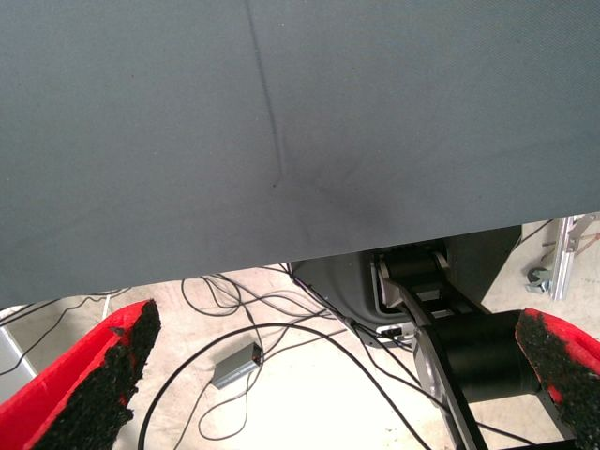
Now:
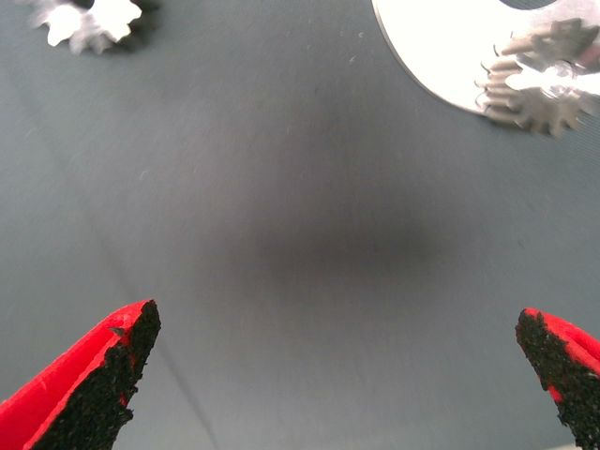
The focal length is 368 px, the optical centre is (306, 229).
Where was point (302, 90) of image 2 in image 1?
out of view
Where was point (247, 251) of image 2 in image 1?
out of view
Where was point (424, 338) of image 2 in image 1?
[493, 45]
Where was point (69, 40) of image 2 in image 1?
out of view
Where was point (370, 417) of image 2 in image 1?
[426, 139]
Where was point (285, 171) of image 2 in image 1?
out of view
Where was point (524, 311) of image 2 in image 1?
on the gripper
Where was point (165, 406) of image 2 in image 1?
[236, 92]
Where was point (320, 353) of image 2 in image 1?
[394, 47]
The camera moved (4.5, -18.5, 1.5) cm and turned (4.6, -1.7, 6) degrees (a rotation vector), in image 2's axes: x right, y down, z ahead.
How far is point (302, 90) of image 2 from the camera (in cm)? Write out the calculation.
Same point in image 1: out of view, so can't triangulate
Depth ~ 17.3 cm
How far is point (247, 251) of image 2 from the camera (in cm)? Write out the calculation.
Same point in image 1: out of view, so can't triangulate
Depth ~ 20.3 cm
